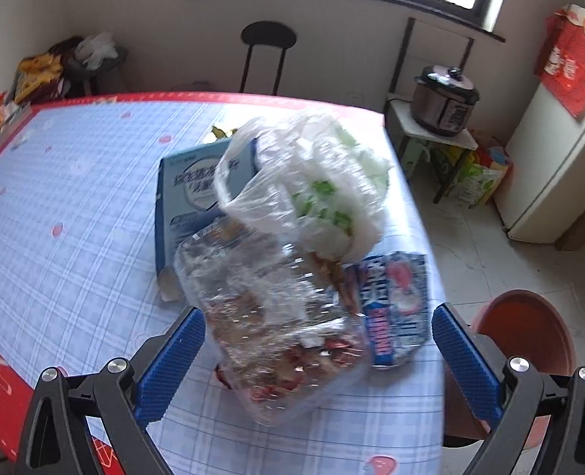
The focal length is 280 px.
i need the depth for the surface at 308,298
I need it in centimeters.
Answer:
21.0 centimeters.
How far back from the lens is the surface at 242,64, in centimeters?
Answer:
116.8 centimeters.
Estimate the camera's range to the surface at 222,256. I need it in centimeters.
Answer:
22.6 centimeters.
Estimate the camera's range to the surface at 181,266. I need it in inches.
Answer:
9.1 inches.
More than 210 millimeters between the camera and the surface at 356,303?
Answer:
Yes.
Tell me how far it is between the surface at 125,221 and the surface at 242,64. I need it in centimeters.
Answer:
115.7 centimeters.
